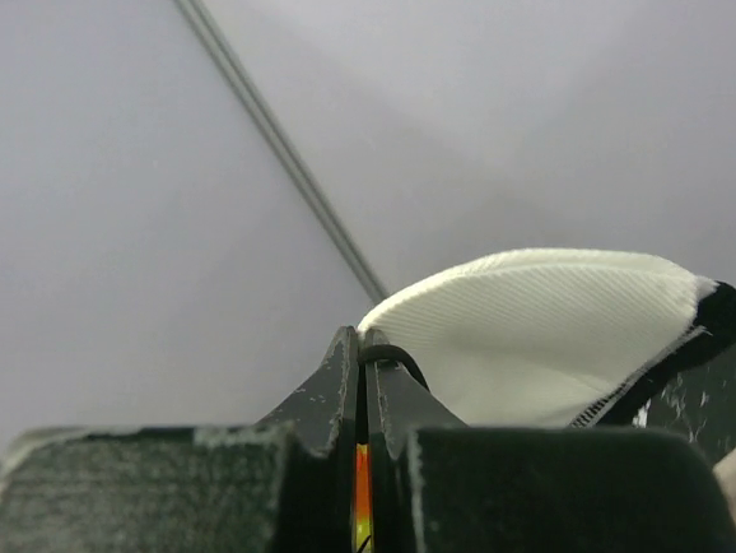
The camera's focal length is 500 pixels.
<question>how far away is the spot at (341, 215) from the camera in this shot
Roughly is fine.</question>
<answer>104 cm</answer>
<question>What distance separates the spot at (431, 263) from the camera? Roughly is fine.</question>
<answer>100 cm</answer>
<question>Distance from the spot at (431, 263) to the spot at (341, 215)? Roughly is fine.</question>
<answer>21 cm</answer>
